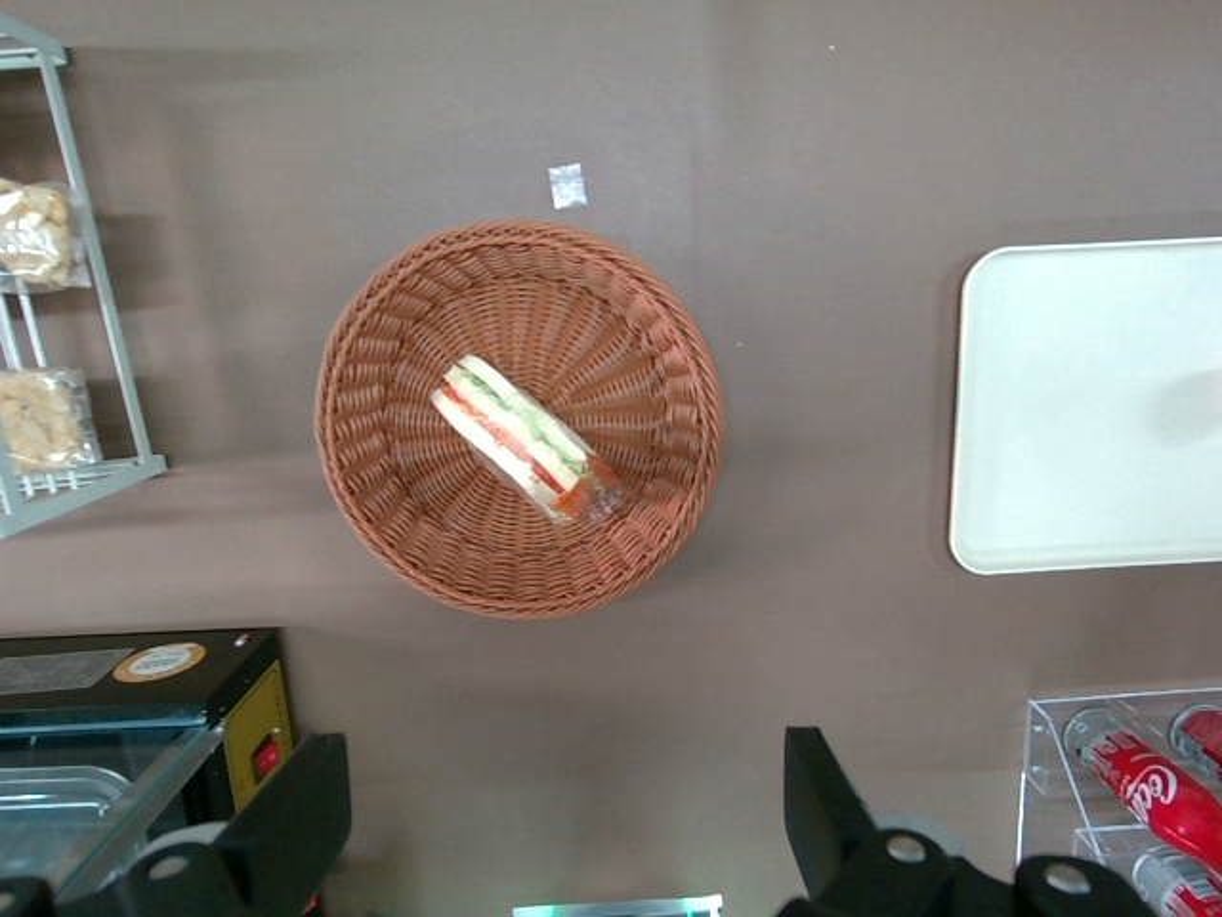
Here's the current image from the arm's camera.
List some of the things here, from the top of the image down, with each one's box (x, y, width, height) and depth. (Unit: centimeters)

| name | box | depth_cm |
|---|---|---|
| gray metal rack | [0, 13, 166, 526] | 49.9 |
| packaged bread | [0, 178, 90, 114] | 46.2 |
| brown wicker basket | [317, 222, 405, 397] | 56.5 |
| white tray | [949, 239, 273, 334] | 59.7 |
| wrapped sandwich | [432, 355, 190, 167] | 49.0 |
| packaged bread | [0, 369, 99, 105] | 48.2 |
| clear plastic bin | [1016, 688, 206, 189] | 68.3 |
| red soda bottle | [1064, 709, 158, 162] | 55.8 |

